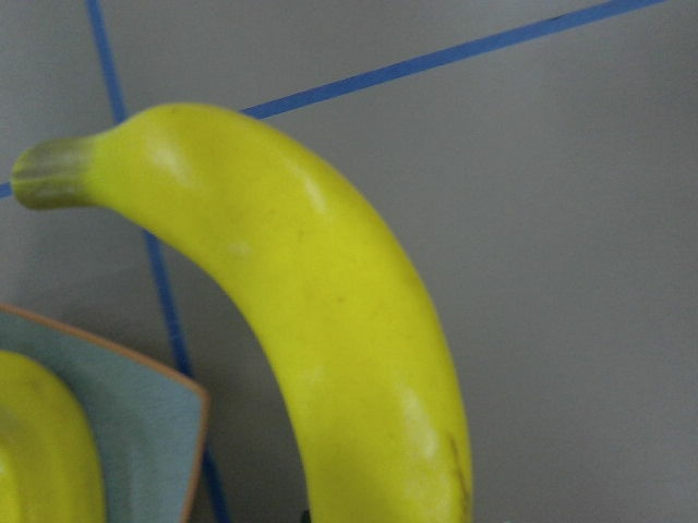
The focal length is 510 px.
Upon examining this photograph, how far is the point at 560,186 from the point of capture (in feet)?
0.976

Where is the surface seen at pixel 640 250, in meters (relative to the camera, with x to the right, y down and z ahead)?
(0.165, -0.008, 0.286)

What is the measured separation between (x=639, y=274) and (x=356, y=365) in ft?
0.809

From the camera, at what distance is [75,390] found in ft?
0.973

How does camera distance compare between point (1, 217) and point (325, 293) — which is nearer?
point (325, 293)

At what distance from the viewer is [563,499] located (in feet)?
0.985

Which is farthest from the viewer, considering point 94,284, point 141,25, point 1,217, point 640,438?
point 1,217

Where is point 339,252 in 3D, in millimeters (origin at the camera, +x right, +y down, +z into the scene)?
(-2, -2, 105)

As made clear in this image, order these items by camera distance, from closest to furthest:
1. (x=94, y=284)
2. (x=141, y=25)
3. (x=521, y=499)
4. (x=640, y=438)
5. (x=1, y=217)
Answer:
(x=640, y=438), (x=521, y=499), (x=94, y=284), (x=141, y=25), (x=1, y=217)

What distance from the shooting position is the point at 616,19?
11.28 inches

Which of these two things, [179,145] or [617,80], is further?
[617,80]

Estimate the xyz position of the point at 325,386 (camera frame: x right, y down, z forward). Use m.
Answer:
(-0.005, 0.025, 0.103)

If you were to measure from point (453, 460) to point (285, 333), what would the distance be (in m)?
0.042

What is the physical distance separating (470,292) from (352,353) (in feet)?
0.737

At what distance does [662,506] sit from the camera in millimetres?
284

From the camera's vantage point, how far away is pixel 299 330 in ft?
0.344

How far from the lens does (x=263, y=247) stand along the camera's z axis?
0.347ft

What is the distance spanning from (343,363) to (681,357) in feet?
0.851

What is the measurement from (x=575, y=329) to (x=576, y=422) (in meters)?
0.055

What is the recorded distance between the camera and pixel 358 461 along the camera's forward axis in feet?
0.333

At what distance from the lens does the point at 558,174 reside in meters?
0.297

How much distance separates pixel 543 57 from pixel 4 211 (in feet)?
1.418

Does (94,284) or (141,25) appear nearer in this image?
(94,284)
